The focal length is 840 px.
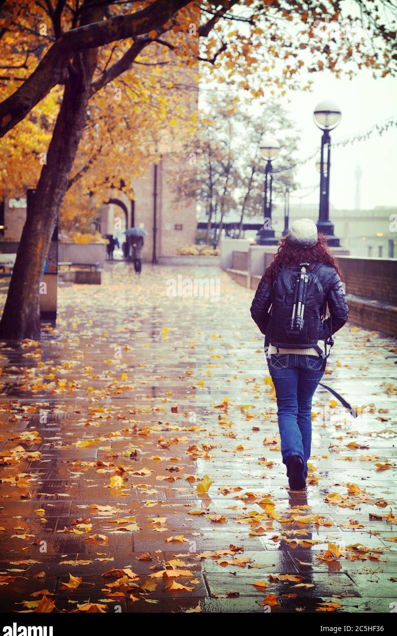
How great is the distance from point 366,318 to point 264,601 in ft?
42.8

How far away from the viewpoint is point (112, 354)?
12.3m

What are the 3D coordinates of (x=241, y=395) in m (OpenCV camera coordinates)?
(0.47, 0.85, 9.27)

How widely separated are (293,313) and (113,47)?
1047cm

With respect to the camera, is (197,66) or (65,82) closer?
(65,82)

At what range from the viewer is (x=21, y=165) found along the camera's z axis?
90.9 feet

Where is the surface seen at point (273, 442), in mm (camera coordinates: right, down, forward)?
(635, 1062, 7133)

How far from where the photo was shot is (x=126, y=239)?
57.1 m

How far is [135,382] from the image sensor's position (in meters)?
9.97

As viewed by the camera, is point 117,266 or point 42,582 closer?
point 42,582

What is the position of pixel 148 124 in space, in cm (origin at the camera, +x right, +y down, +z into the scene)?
(-162, -631, 2726)

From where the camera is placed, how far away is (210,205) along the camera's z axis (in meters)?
52.5

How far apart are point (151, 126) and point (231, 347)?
52.5 feet

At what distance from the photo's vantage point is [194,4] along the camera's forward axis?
463 inches

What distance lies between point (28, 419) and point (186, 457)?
1.90 meters

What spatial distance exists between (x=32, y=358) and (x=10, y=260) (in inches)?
668

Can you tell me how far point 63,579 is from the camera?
4162mm

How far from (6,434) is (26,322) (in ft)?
22.4

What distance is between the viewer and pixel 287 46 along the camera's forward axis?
14.5 meters

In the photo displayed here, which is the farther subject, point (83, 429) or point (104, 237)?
point (104, 237)

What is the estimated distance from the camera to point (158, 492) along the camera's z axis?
569 cm
